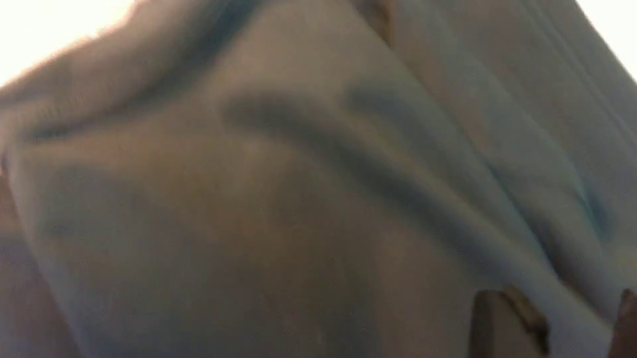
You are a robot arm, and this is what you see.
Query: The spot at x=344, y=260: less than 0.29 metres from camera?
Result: Yes
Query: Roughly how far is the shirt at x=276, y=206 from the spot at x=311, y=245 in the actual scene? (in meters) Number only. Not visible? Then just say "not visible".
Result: 0.019
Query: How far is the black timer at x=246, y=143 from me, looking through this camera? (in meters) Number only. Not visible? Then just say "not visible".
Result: not visible
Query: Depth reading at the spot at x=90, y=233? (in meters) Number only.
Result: 0.216
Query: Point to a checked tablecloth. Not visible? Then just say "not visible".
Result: not visible
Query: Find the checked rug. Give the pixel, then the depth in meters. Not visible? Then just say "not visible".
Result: not visible
